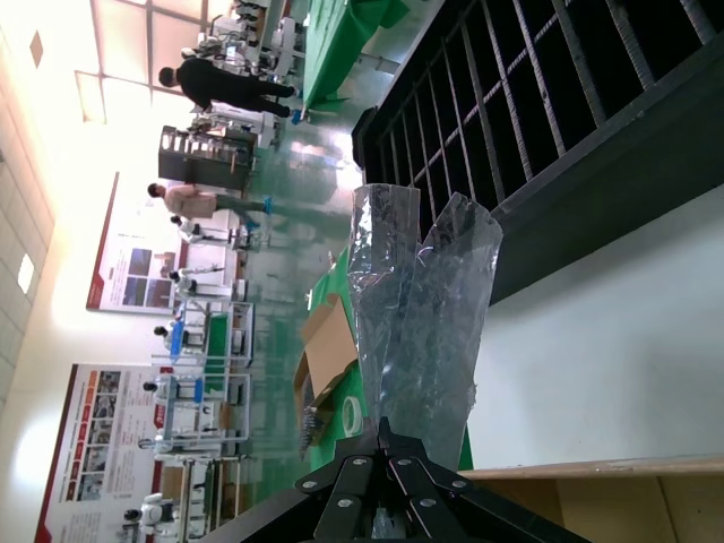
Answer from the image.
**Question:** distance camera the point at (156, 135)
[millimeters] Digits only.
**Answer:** 8156

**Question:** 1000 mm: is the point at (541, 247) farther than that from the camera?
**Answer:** No.

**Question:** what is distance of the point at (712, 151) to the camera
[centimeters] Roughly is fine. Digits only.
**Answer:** 33

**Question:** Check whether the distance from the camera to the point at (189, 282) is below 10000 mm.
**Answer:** Yes.

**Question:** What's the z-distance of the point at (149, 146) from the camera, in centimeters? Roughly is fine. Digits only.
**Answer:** 811

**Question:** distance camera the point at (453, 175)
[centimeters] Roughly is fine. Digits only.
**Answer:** 54

